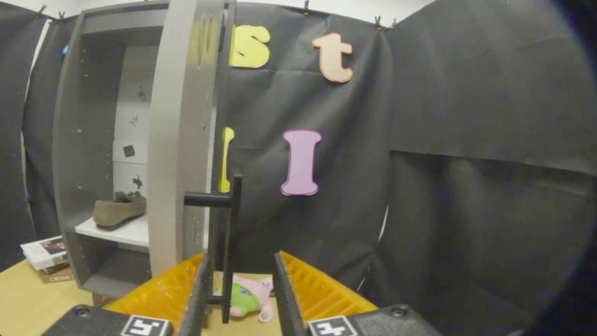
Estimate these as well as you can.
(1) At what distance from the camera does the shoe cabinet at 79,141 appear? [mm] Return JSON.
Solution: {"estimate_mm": 437}
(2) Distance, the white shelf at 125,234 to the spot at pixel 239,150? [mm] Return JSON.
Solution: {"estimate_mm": 617}
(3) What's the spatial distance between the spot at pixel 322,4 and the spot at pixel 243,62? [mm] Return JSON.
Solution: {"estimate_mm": 621}
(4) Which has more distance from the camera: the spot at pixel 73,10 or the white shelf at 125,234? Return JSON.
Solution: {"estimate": "spot at pixel 73,10"}
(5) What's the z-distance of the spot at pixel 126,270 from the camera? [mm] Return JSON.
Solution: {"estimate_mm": 566}
